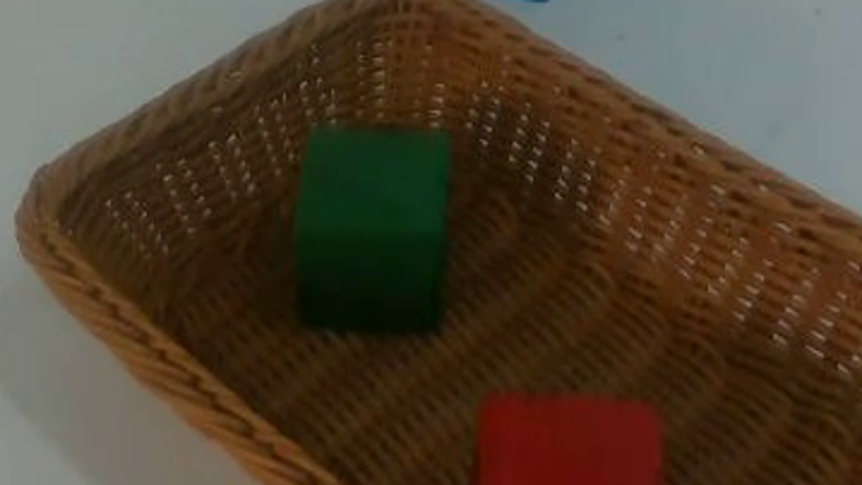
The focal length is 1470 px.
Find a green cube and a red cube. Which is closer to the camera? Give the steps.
Green cube: pixel (368, 234), depth: about 47.3 cm
Red cube: pixel (572, 466), depth: about 40.7 cm
Compare the depths: 40.7 < 47.3
Closer to the camera: red cube
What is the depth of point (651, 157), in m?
0.494
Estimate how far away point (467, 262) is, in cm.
53.0
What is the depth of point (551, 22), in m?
0.632
